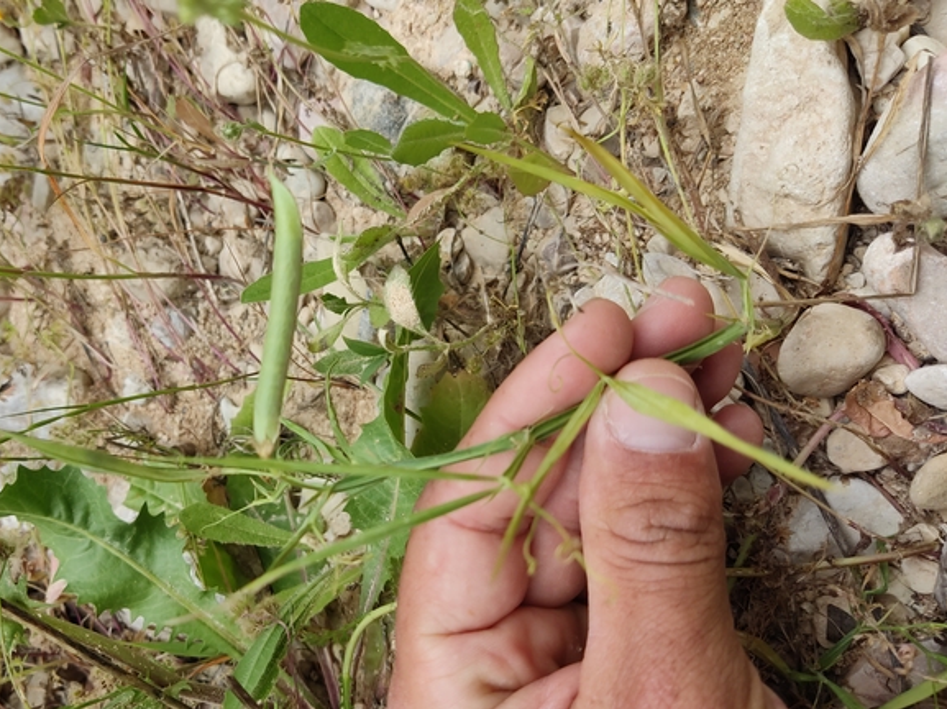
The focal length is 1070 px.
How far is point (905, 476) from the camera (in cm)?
20.7
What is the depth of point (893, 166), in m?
0.199
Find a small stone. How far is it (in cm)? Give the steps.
Position in the image: (829, 350)
Edges: (780, 378), (878, 324)
Span in the image = √((878 − 780)² + (378 − 324)²) = 112 px
Actual span ≈ 2.2 cm
Distance from the camera = focal length × actual span ÷ span in the image = 1070 × 2.2 ÷ 112 = 21.0 cm
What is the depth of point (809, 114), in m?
0.206
